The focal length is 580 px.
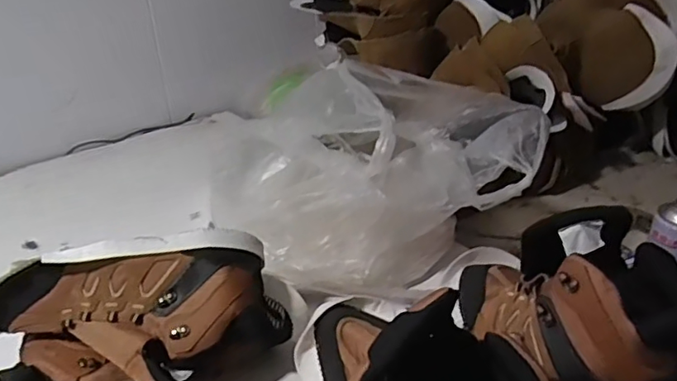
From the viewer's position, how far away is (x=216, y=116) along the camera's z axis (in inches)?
51.44

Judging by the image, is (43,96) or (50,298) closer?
(50,298)

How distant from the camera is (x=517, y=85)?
3.304 feet

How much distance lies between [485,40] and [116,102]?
74.6 centimetres

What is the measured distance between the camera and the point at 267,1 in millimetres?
1310

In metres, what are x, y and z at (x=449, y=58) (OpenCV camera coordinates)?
(0.198, -0.235, 1.038)

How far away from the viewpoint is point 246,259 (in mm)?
591

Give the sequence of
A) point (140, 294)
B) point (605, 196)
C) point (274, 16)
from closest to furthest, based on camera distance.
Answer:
point (140, 294) → point (605, 196) → point (274, 16)

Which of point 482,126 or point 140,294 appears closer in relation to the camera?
point 140,294

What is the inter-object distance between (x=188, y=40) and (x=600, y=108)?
84.8 cm

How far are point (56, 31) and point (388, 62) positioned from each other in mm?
637

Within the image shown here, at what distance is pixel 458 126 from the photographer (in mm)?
750

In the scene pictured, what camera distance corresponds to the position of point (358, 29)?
3.348 ft

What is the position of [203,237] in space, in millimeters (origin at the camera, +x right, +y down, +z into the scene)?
(-137, 48, 585)

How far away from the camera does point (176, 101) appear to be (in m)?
1.267

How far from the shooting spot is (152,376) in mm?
519

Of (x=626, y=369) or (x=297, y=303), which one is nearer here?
(x=626, y=369)

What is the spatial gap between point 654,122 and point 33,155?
4.125ft

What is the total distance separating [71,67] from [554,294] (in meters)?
1.032

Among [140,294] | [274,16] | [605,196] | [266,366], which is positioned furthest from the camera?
[274,16]

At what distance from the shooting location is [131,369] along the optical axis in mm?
530

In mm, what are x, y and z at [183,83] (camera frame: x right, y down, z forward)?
(-335, -230, 1270)

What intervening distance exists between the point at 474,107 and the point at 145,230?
53.2cm
